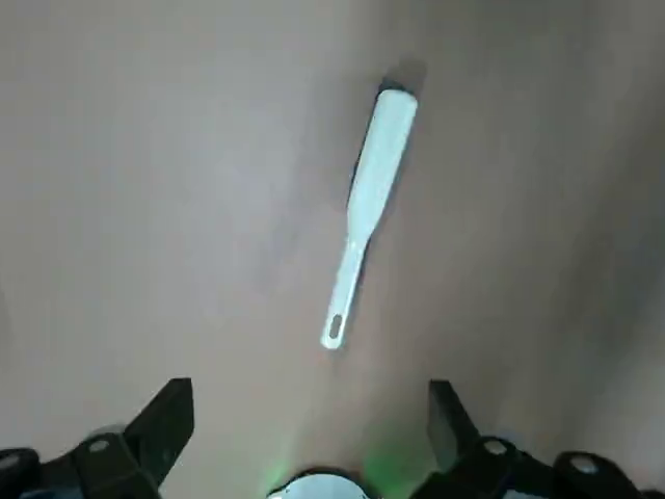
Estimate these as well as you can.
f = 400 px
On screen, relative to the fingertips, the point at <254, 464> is lower.
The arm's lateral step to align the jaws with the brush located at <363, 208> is 34 mm to the right.
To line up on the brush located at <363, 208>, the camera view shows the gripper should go up.
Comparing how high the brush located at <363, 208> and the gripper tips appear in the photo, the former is higher.
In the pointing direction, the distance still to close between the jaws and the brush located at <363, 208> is 281 mm.
